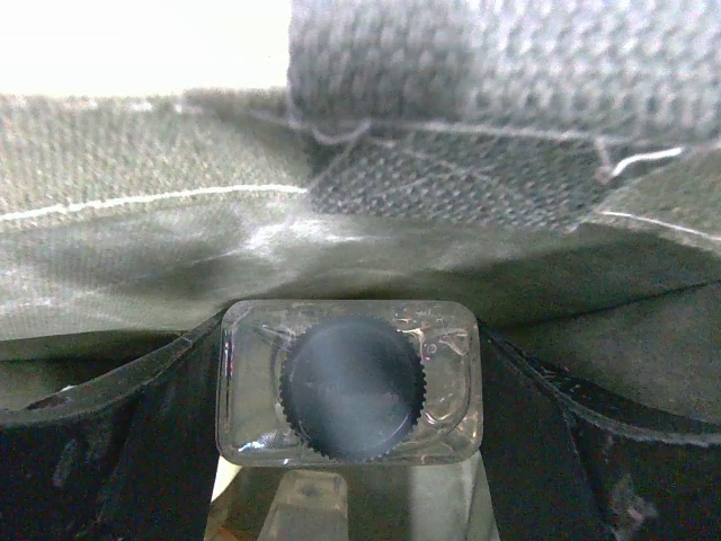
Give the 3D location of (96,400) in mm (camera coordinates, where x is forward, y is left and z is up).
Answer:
(80, 48, -23)

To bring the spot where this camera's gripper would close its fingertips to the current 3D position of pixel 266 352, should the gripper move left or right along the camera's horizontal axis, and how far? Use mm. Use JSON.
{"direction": "left", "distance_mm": 26}

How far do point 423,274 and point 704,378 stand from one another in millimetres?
60

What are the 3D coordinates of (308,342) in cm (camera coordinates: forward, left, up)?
(10.4, 1.2, -1.6)

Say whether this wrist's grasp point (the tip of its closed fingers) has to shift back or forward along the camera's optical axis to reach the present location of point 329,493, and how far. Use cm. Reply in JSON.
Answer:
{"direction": "forward", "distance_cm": 12.7}

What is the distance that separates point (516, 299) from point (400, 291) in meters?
0.033

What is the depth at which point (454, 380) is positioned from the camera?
0.118 meters

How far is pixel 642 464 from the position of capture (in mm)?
60

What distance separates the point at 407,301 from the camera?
0.397 feet

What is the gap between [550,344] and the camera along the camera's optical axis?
0.138m

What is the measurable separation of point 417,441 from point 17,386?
0.191 metres

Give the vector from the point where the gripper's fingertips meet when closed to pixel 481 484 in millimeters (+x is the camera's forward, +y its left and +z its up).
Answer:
(157, -84, -128)

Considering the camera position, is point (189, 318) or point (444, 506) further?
point (444, 506)

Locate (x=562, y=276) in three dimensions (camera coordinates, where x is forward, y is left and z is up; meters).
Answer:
(0.101, -0.047, -0.001)

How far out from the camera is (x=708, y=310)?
0.287 feet

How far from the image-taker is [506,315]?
0.140 meters

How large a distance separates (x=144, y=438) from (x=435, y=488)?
26.8cm

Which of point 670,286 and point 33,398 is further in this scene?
point 33,398

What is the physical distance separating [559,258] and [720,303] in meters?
0.031

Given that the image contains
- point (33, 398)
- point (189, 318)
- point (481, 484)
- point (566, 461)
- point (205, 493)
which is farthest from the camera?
point (481, 484)

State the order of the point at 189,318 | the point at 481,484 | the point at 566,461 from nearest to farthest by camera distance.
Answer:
the point at 566,461, the point at 189,318, the point at 481,484

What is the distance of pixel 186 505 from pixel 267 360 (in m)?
0.040

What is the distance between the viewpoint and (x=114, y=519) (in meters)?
0.078

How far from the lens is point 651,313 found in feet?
0.331

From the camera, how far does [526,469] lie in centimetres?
10.2

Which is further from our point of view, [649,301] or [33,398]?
[33,398]

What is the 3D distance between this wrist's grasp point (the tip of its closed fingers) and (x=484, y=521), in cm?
20.3
